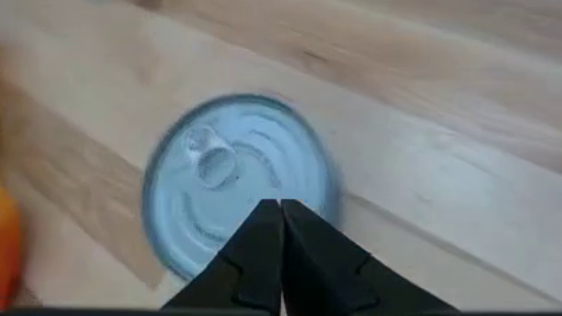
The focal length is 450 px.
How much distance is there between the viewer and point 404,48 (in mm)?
221

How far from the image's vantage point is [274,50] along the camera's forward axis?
243mm

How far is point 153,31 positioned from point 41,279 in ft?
0.53

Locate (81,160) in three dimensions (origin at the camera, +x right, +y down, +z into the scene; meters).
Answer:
(-0.121, 0.002, 0.263)

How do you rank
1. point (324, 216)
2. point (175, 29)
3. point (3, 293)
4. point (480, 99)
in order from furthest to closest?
point (175, 29)
point (3, 293)
point (480, 99)
point (324, 216)

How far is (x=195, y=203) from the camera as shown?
0.20m

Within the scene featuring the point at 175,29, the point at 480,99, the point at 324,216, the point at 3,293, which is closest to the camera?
the point at 324,216

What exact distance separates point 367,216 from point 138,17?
0.19m

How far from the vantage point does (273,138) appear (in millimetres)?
194

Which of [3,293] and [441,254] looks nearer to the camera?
[441,254]

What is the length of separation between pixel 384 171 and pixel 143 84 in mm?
150

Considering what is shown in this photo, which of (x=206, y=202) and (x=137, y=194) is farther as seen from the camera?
(x=137, y=194)

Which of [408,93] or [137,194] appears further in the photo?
[137,194]

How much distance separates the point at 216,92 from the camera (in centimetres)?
24.7

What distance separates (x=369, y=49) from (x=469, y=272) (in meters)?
0.11

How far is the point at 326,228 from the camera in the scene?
0.09m

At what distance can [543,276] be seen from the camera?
177mm

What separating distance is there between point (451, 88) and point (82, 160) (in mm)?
205

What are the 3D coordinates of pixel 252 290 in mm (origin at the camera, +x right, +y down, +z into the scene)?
(-4, 18, 64)

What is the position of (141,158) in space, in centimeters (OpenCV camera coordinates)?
(-7.9, 0.0, 25.0)

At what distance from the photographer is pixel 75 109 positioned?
27.7cm

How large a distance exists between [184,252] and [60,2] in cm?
23.4

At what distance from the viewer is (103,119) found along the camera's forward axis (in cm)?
26.7
